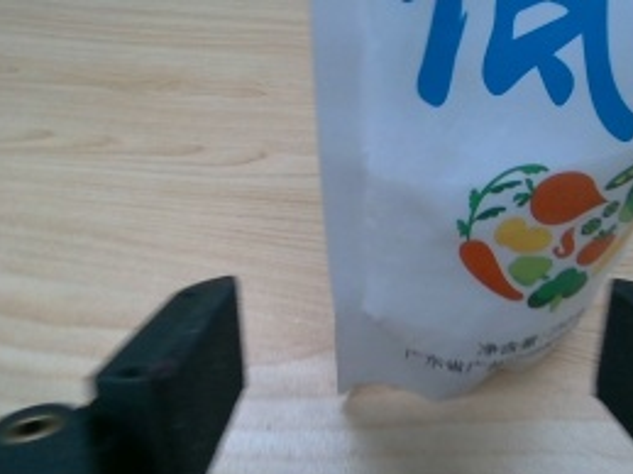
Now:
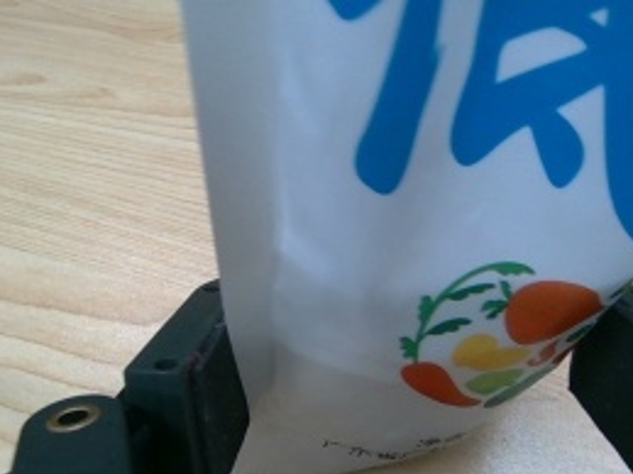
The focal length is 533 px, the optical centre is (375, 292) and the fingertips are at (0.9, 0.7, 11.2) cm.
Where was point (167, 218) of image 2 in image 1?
[180, 242]
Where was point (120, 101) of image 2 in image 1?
[125, 146]
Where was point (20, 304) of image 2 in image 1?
[62, 325]
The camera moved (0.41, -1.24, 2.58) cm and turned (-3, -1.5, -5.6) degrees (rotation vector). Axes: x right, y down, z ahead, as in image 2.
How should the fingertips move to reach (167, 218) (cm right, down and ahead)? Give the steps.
In image 1: (180, 242)
Lens distortion: small
Corrected for the turn = (180, 242) rotated by (3, 1.5, 5.6) degrees = (201, 196)
Parallax in x = 201 − 167 = 34 px
Pixels from centre = 201 − 375 = -174 px
Depth = (focal length × move right − pixels from centre × move ahead) ÷ parallax = (533 × 0.41 − (-174) × 2.58) ÷ 34 = (218.53 − (-448.92)) ÷ 34 = 667.45 ÷ 34 = 19.6 cm
Right of the camera = (x − centre x) × depth ÷ focal length = (167 − 375) × 19.6 ÷ 533 = -7.6 cm
Down from the camera = (y − centre y) × depth ÷ focal length = (218 − 292) × 19.6 ÷ 533 = -2.7 cm
From the fingertips = (right, down, depth) − fingertips = (-7.6, -2.7, 19.6) − (0.9, 0.7, 11.2) = (-8.5, -3.4, 8.4) cm
Between the fingers? no
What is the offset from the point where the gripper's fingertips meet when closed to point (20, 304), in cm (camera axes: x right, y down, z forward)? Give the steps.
In image 1: (62, 325)
Lens distortion: small
Corrected for the turn = (62, 325) rotated by (3, 1.5, 5.6) degrees = (80, 267)
Parallax in x = 80 − 20 = 60 px
Pixels from centre = 80 − 375 = -295 px
Depth = (focal length × move right − pixels from centre × move ahead) ÷ parallax = (533 × 0.41 − (-295) × 2.58) ÷ 60 = (218.53 − (-761.1)) ÷ 60 = 979.63 ÷ 60 = 16.3 cm
Right of the camera ≈ -11.0 cm
Down from the camera ≈ 0.3 cm
From the fingertips = (right, down, depth) − fingertips = (-11.0, 0.3, 16.3) − (0.9, 0.7, 11.2) = (-11.9, -0.4, 5.1) cm
Between the fingers? no
